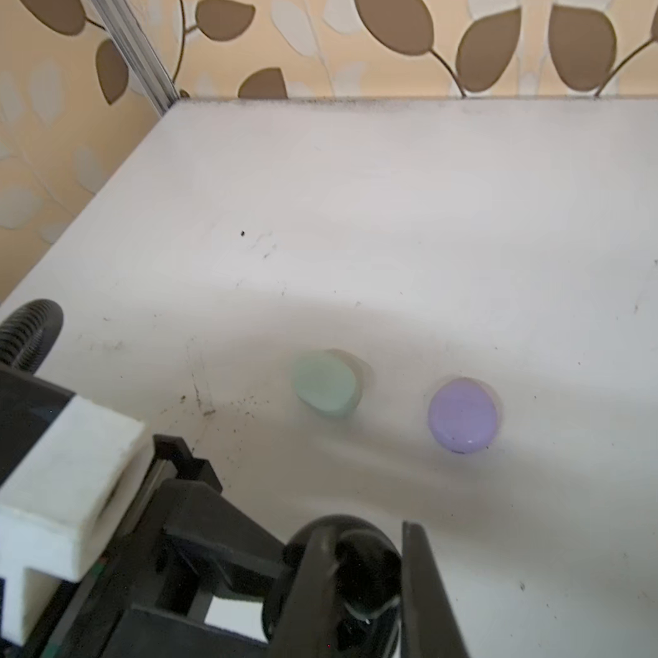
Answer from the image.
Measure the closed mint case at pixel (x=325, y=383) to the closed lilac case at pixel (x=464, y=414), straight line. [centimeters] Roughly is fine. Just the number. 11
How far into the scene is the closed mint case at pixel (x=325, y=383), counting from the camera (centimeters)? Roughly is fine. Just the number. 33
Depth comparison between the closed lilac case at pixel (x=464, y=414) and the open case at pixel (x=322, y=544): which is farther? closed lilac case
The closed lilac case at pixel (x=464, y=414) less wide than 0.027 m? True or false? False
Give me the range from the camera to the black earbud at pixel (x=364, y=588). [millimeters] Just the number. 85
